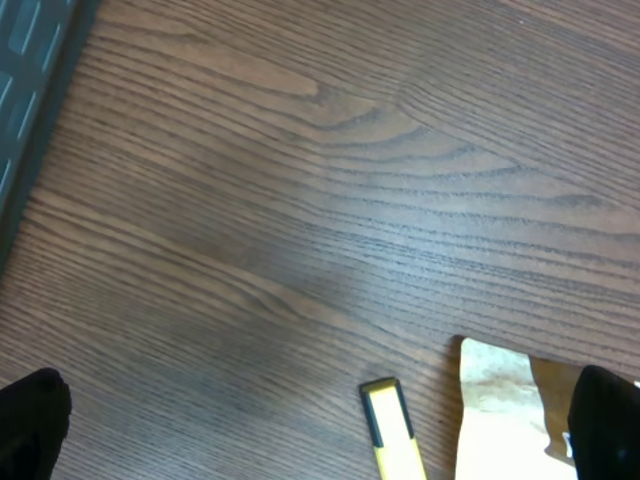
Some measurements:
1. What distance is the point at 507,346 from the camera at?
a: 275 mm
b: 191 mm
a
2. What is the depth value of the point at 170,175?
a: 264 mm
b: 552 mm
a
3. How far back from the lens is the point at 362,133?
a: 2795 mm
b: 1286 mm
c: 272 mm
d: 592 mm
c
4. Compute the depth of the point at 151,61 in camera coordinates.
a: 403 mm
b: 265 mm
b
